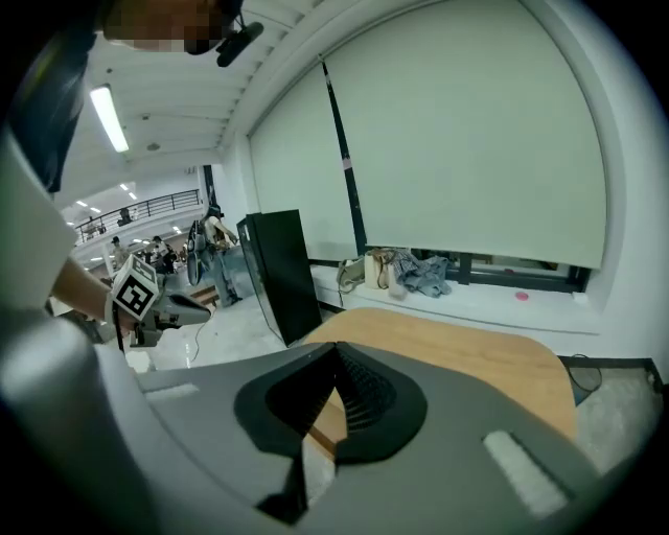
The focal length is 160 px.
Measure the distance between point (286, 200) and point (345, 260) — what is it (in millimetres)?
1112

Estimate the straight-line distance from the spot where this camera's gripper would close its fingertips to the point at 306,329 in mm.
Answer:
1307

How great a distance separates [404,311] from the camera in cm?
98.0

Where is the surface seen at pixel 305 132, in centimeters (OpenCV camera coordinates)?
(-30.5, -128.9, 126.7)

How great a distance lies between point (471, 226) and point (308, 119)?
64.61 inches

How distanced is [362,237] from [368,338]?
0.956 m

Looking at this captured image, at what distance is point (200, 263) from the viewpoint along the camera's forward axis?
1.731m

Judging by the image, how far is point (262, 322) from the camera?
1.541m

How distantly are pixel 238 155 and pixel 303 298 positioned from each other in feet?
7.916

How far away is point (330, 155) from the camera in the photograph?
120.5cm

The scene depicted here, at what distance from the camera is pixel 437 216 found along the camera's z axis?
0.886 metres

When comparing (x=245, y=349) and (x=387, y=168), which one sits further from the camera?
(x=245, y=349)

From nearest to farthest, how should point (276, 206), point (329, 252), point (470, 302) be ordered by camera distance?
point (470, 302)
point (329, 252)
point (276, 206)

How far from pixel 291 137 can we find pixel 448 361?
2.149m

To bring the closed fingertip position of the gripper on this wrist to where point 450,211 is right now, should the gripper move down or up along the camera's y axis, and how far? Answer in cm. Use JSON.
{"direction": "up", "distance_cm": 37.0}

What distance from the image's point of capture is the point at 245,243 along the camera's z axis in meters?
1.066

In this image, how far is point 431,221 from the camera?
925 millimetres

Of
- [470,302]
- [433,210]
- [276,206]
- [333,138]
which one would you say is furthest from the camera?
[276,206]

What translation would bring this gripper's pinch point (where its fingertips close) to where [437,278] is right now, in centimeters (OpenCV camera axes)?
(63.8, 4.4, 77.8)

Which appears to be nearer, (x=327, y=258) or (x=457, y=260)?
(x=457, y=260)

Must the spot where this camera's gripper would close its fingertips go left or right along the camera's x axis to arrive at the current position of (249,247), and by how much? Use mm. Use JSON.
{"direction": "left", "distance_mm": 602}

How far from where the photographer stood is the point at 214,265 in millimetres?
1847

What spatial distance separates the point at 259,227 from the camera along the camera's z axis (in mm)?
943

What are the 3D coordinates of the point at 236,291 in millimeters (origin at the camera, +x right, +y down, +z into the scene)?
(-1499, 421, 2105)

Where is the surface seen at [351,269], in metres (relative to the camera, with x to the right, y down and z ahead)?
(0.120, 0.049, 1.251)

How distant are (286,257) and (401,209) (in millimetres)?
893
